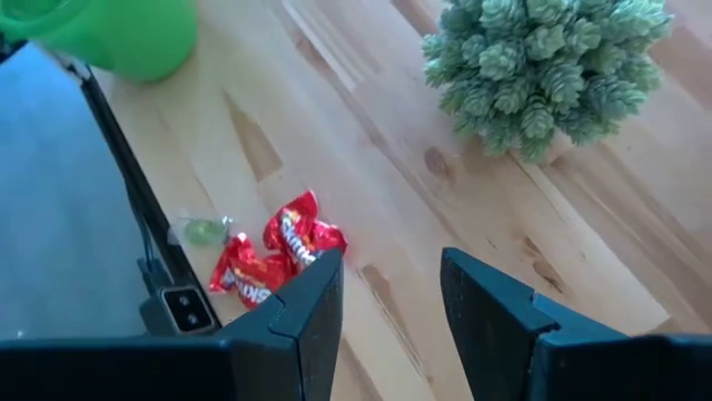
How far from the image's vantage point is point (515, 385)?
0.213 ft

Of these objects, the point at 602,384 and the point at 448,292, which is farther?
the point at 448,292

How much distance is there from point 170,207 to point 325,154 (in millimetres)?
173

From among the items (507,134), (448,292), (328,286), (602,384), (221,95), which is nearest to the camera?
(602,384)

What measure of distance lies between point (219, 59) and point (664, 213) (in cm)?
44.4

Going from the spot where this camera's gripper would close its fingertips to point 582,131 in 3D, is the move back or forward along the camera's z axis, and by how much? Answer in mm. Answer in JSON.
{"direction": "forward", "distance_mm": 112}

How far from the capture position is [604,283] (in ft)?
0.924

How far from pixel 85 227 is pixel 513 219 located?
164.5 centimetres

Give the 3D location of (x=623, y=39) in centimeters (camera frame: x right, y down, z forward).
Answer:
(15.2, -9.4, 20.9)

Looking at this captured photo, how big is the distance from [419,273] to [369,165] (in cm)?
10.8

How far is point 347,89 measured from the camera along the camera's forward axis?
0.356 metres

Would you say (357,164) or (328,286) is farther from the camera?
(357,164)

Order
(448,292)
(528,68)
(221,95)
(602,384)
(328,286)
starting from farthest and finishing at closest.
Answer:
(221,95) > (528,68) > (448,292) > (328,286) > (602,384)

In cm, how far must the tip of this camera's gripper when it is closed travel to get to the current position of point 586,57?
18.5

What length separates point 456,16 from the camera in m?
0.231

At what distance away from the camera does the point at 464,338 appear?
88 millimetres

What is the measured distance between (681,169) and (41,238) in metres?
1.939

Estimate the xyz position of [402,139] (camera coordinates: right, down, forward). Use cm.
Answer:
(3.6, -5.6, 33.6)

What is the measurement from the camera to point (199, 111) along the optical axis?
0.385 meters

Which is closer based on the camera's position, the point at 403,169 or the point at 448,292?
the point at 448,292

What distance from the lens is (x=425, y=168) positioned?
1.070 feet

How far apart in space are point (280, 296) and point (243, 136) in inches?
12.87

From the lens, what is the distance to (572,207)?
0.296 meters

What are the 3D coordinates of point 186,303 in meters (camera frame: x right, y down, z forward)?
(-0.156, 0.090, 0.313)

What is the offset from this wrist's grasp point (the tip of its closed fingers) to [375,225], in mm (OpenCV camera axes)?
(0, 4, 217)

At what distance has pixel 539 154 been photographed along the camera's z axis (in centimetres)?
23.7

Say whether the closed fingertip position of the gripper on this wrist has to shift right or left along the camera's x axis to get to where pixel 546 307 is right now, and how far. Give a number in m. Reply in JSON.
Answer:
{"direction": "right", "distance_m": 0.025}
